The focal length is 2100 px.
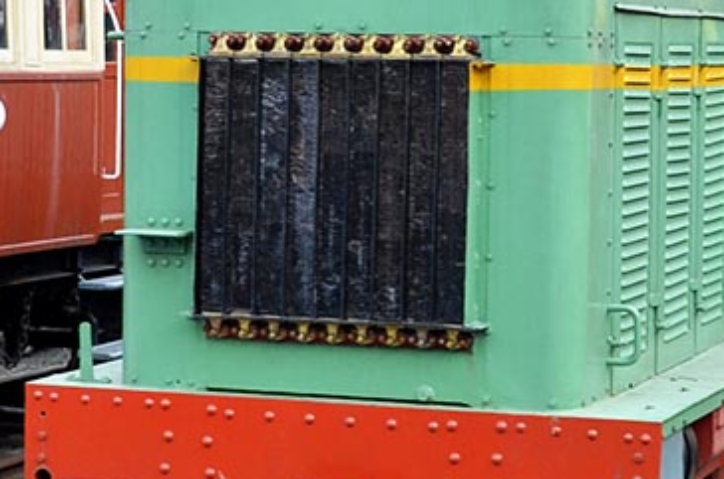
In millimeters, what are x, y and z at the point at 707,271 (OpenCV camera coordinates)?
(1300, 120, 7862)

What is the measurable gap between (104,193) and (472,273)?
5680 millimetres

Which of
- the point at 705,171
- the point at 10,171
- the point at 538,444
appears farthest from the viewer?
the point at 10,171

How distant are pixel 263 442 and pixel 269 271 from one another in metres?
0.56

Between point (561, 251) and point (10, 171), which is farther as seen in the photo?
point (10, 171)

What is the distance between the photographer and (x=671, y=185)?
7.41m

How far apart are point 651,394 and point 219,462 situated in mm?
1427

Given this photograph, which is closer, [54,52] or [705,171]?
[705,171]

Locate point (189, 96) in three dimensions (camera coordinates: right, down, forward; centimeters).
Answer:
(-56, -46, 684)

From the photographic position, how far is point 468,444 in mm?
6371

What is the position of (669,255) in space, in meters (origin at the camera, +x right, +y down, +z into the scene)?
(1.09, 0.06, 7.42)

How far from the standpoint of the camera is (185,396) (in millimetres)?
6635

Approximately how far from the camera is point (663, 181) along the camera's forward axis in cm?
733

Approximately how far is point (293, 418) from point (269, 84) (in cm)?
106

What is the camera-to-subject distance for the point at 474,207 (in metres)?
6.51

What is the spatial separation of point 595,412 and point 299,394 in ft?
3.15

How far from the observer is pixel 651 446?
621 centimetres

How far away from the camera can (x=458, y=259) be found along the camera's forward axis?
650 centimetres

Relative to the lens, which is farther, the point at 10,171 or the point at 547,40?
the point at 10,171

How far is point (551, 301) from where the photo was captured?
6.43 metres

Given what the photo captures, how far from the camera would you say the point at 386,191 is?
21.5ft

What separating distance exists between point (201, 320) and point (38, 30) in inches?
186

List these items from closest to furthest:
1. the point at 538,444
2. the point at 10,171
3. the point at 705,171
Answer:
the point at 538,444 → the point at 705,171 → the point at 10,171
